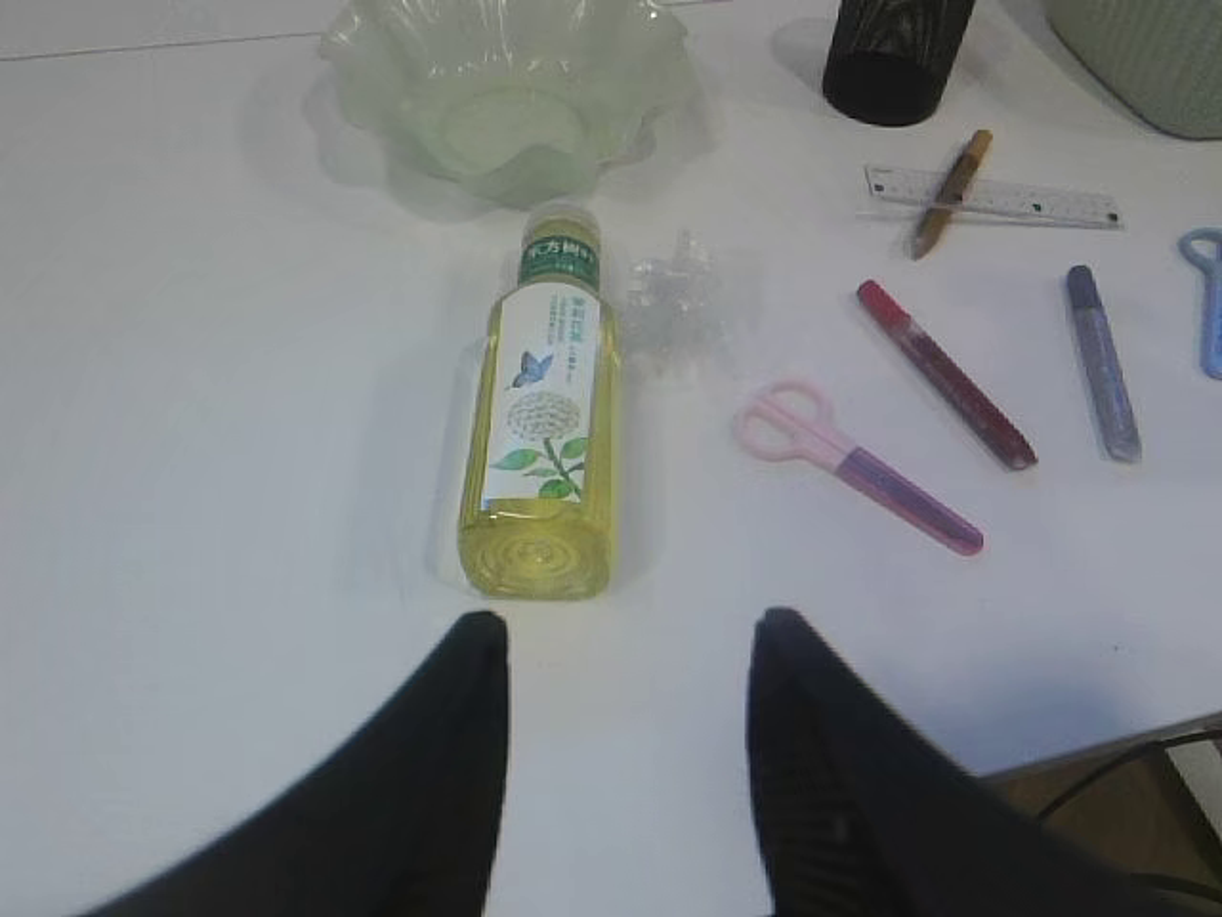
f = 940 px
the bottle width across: 5.8 cm
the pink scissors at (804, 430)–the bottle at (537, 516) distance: 16.4 cm
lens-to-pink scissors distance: 45.3 cm
